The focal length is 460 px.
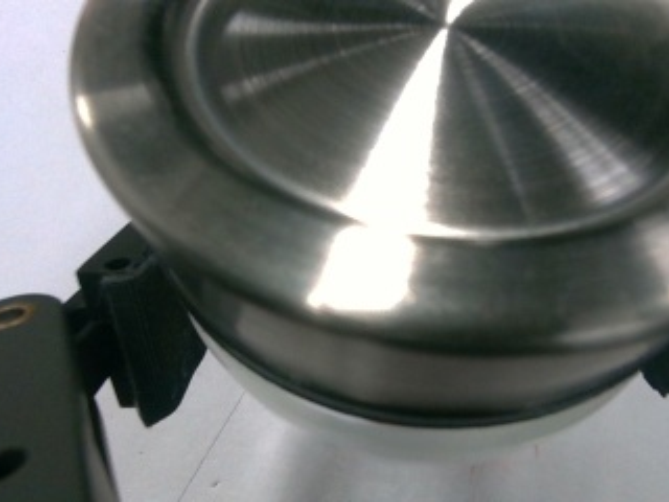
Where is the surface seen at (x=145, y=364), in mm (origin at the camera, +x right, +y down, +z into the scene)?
(-32, 20, 81)

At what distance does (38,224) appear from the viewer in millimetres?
220

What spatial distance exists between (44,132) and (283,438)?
20.2 cm

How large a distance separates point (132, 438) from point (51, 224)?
10.9 cm

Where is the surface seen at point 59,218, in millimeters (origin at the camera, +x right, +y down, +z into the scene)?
(-126, -15, 222)

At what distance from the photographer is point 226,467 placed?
16.6 cm

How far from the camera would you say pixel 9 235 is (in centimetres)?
21.8

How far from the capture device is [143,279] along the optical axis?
7.8 cm

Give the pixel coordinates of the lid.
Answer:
(435, 157)

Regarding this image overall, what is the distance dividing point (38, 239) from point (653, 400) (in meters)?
0.27

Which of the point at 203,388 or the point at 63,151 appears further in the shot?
the point at 63,151

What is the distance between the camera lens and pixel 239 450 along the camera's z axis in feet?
0.55

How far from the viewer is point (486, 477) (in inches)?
6.28

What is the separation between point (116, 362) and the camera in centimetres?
8.2

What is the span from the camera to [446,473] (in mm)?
161

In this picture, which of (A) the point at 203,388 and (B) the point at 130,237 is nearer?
(B) the point at 130,237

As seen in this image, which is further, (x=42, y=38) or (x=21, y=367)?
(x=42, y=38)

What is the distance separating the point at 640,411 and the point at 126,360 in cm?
18.5
